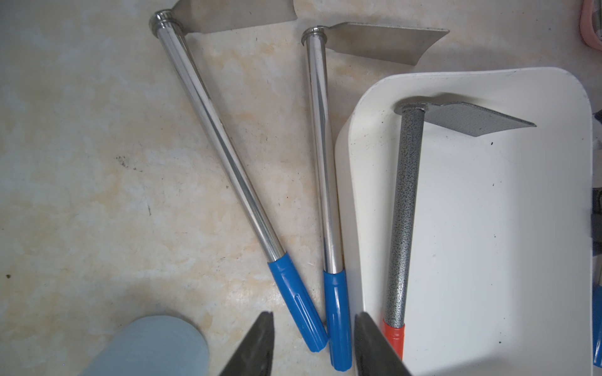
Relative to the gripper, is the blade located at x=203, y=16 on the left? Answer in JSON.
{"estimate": true}

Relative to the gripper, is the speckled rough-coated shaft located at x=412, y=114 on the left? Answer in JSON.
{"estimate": false}

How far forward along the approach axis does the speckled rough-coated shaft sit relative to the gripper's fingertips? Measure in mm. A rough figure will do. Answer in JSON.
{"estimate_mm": 157}

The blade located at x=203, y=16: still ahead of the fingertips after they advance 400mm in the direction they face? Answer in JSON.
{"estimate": false}

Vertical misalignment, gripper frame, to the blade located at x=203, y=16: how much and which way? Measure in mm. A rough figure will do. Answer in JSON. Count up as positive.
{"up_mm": 139}

